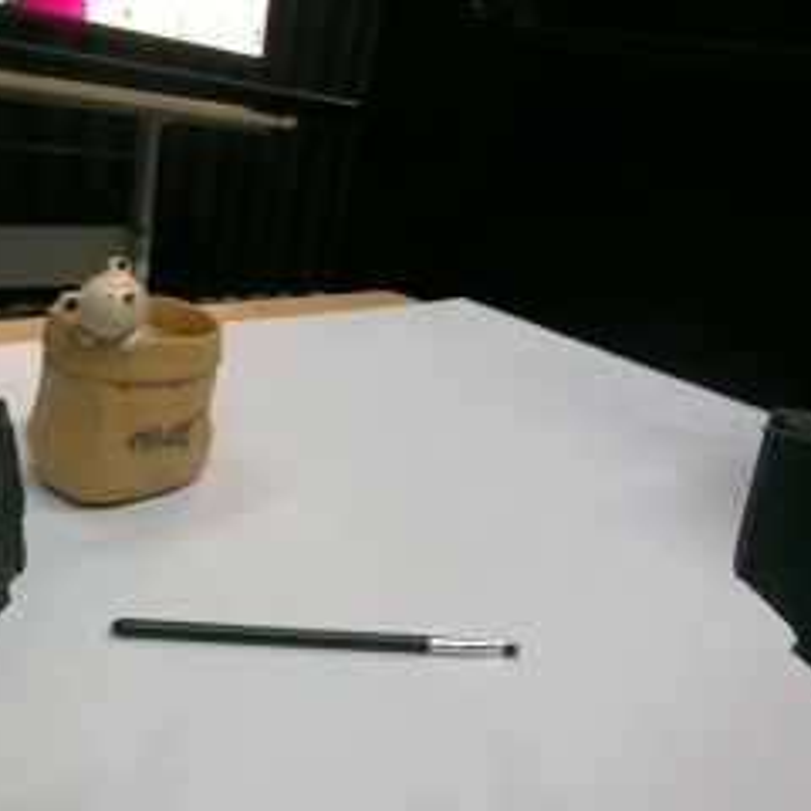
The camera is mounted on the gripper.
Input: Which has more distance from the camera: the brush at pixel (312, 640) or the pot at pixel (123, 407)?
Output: the pot
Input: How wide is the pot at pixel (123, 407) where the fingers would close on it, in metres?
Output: 0.074 m
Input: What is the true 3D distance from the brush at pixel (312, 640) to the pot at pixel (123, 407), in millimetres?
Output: 122 mm
